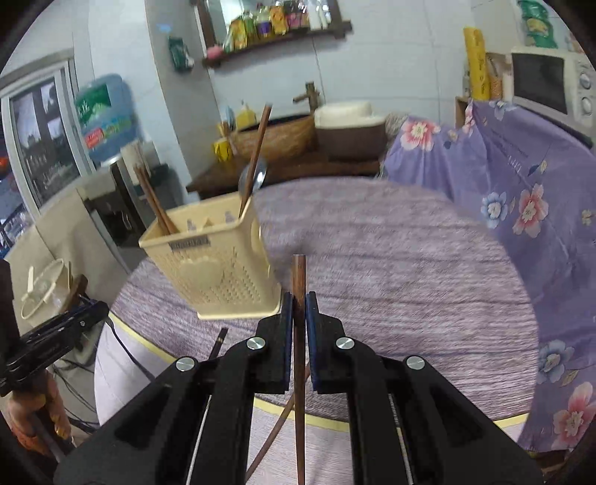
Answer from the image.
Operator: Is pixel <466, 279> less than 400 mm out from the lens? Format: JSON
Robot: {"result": true}
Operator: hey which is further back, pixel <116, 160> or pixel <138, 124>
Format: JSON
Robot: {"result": "pixel <138, 124>"}
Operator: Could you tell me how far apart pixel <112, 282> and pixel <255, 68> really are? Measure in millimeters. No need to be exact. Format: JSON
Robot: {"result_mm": 1365}
